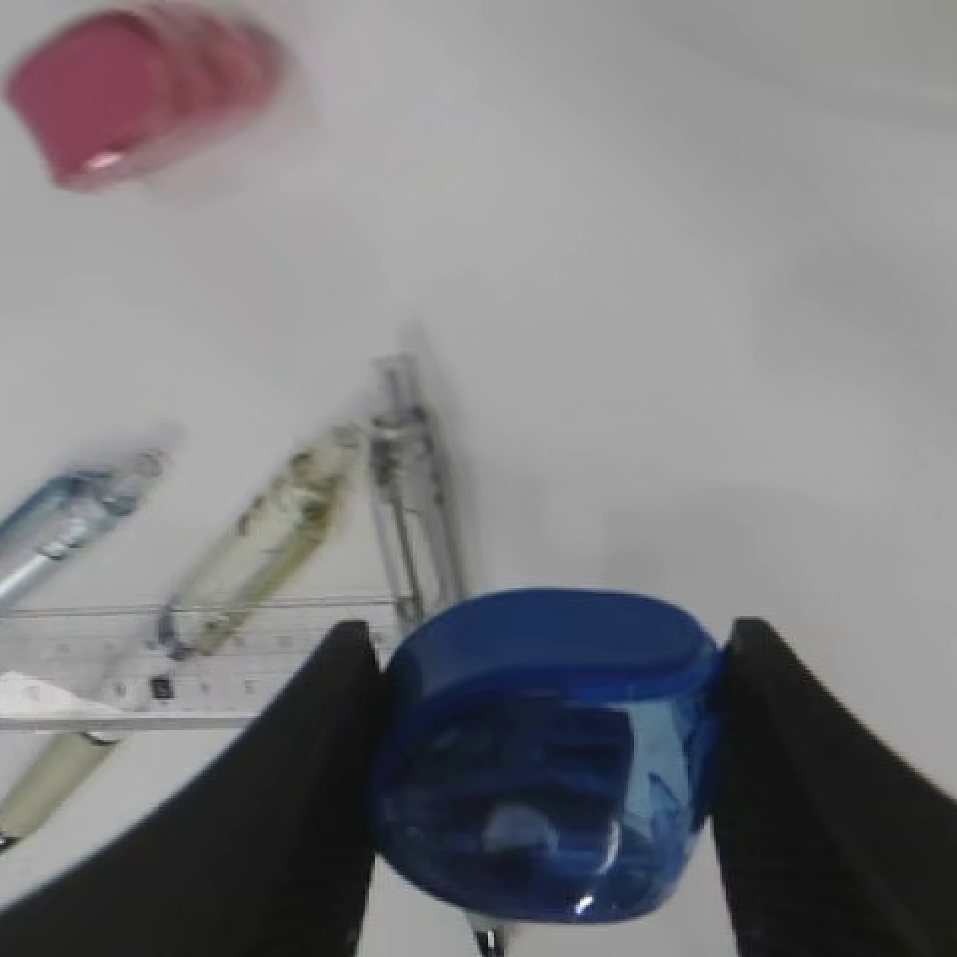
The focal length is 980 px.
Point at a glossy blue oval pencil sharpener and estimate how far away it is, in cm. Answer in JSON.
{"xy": [541, 786], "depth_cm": 10.5}
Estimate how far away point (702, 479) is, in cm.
19.9
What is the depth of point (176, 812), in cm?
7.7
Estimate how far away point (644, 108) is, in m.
0.177
